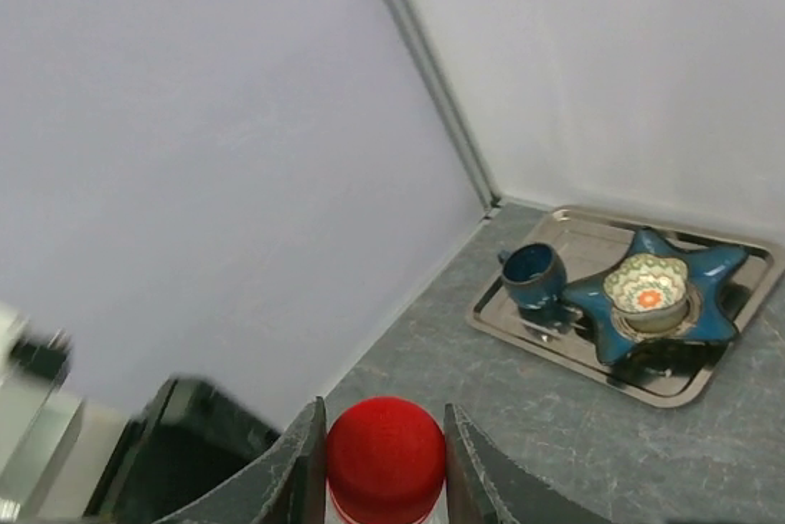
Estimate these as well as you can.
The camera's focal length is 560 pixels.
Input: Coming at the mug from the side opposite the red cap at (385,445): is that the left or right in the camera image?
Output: Right
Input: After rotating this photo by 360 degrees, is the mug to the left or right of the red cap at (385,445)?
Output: Right
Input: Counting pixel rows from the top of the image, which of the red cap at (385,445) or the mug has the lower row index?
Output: The mug
